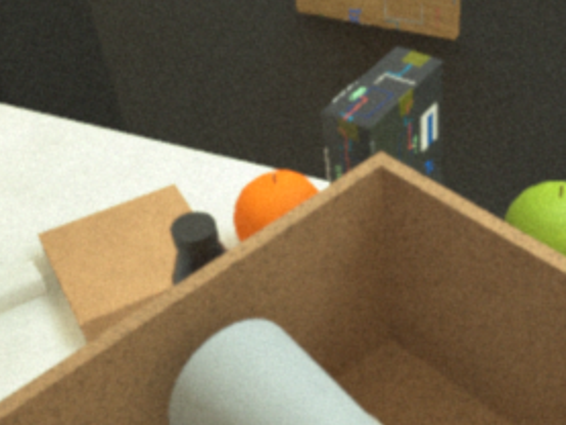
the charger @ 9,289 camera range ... 734 millimeters
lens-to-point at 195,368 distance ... 487 millimeters
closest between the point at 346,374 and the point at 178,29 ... the point at 346,374
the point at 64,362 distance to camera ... 467 millimeters
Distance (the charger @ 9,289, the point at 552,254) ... 450 millimeters
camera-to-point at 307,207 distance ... 538 millimeters
